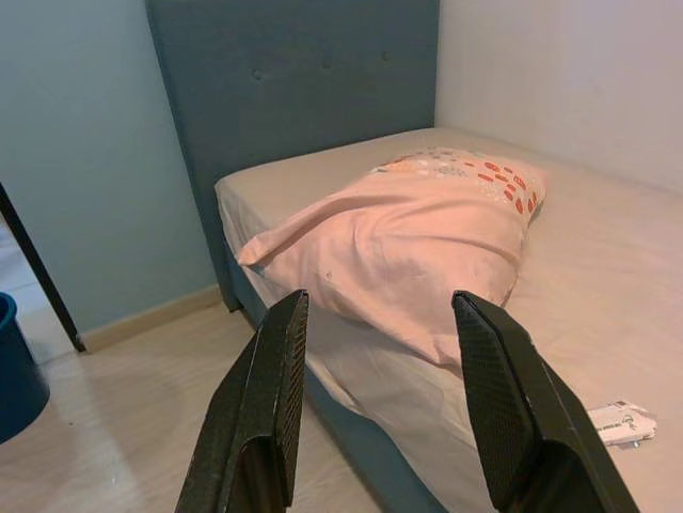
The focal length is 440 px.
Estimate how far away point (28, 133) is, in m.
0.96
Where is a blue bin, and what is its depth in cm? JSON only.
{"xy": [16, 368], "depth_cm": 97.4}
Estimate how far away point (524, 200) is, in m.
0.77
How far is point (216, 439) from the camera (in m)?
0.07
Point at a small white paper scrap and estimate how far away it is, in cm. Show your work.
Location: (619, 420)
Edges: (617, 402), (630, 443)
Size in pixels = sqrt((630 - 617)**2 + (443 - 402)**2) = 43 px
Physical size ~ 4.4 cm
Depth = focal length * physical size / size in pixels = 440 * 4.4 / 43 = 45.0 cm
